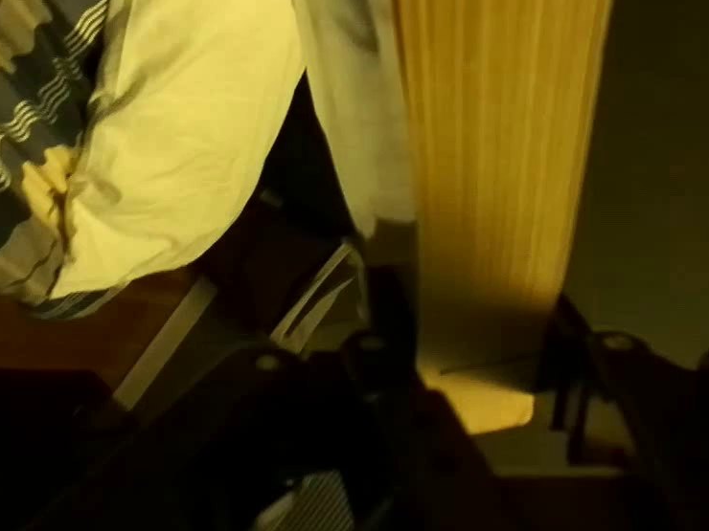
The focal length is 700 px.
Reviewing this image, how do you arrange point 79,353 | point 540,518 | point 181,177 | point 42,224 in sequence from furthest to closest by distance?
point 79,353 → point 181,177 → point 42,224 → point 540,518

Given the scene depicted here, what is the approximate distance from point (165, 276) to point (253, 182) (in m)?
1.711

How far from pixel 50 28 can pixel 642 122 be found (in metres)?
1.816

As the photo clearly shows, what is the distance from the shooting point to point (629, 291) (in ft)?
7.606

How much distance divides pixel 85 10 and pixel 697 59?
5.705 ft

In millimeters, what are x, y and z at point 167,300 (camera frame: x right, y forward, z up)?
(-789, 2924, -149)

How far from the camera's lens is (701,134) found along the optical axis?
79.68 inches

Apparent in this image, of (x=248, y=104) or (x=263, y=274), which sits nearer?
(x=248, y=104)

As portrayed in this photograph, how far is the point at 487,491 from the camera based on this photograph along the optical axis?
0.084 m

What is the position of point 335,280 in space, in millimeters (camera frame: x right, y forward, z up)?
(-79, 2857, -61)

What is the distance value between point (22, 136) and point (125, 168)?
145 mm

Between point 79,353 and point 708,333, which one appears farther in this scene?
point 79,353

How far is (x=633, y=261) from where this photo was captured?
7.463ft

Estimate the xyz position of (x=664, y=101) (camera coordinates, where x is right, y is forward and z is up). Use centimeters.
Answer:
(89.2, 205.8, 47.5)

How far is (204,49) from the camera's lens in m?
0.889

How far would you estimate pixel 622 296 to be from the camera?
2.345 metres

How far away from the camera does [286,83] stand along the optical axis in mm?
1072

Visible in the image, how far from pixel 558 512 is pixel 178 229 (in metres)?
1.053

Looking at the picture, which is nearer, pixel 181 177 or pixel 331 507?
pixel 181 177

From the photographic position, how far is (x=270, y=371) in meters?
0.116

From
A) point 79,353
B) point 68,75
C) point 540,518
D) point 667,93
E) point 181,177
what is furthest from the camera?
point 79,353

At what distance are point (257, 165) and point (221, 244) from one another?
177.4 cm

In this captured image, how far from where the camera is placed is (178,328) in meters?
3.056
